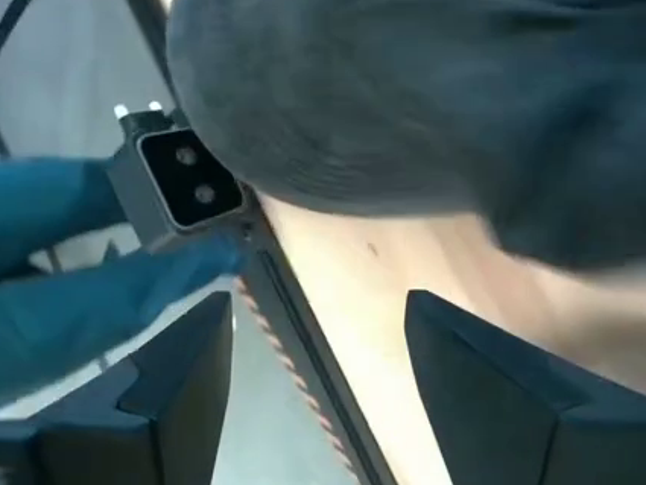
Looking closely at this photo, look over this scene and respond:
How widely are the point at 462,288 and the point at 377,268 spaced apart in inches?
1.39

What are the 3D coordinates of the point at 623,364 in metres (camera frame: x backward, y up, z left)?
(-0.174, -0.041, -0.101)

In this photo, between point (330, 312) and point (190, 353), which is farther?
point (330, 312)

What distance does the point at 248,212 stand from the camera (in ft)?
0.727

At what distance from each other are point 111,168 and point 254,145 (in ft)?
0.221

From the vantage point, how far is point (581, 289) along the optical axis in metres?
0.175

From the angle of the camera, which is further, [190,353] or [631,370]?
[631,370]

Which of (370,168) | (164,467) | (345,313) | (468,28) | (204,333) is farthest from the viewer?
(345,313)

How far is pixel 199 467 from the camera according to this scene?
7.6cm

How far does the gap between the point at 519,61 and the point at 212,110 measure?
10.1 centimetres

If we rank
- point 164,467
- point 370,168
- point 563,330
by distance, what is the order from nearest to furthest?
point 164,467 → point 370,168 → point 563,330

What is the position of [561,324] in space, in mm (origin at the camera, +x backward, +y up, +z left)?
(-181, -29, -84)

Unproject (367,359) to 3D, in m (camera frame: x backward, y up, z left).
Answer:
(-0.226, -0.053, -0.019)

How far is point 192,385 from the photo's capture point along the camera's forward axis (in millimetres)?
68

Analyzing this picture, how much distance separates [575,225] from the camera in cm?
13.1

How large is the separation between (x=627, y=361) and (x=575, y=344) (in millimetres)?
16

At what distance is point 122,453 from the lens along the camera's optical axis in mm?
45

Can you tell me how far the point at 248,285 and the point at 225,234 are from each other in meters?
0.037

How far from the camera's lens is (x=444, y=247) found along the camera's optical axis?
0.194 metres

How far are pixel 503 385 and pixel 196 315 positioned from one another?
0.051 m

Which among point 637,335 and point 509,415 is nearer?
point 509,415

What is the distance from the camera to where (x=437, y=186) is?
150 mm

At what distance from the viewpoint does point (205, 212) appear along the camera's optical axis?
20.4 cm
